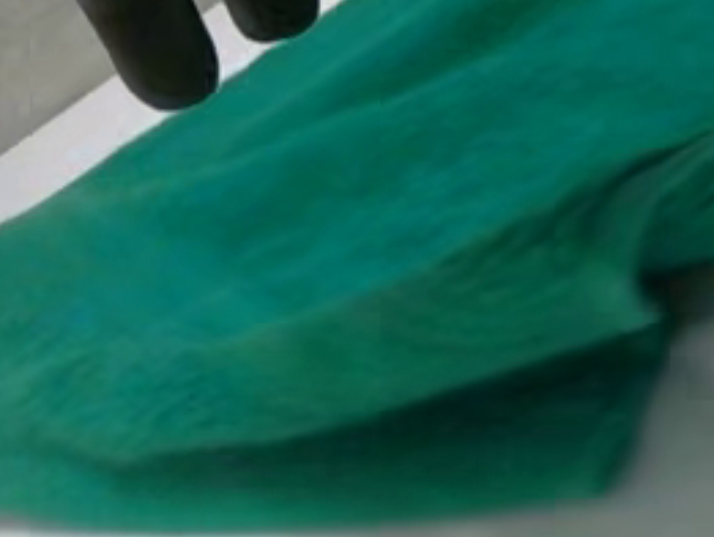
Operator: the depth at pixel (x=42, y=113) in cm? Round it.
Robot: 70 cm
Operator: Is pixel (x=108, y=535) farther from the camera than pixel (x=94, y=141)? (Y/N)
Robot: N
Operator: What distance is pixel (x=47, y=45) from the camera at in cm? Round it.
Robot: 69 cm
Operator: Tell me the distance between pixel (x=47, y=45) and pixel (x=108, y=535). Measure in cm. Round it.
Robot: 49 cm
